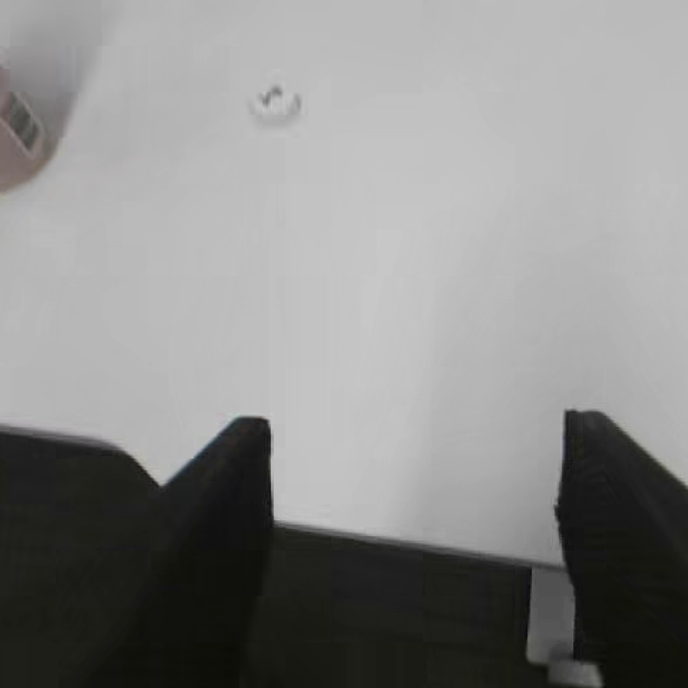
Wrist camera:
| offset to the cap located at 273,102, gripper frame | left: 0.08 m, then up: 0.02 m, then forward: 0.32 m |
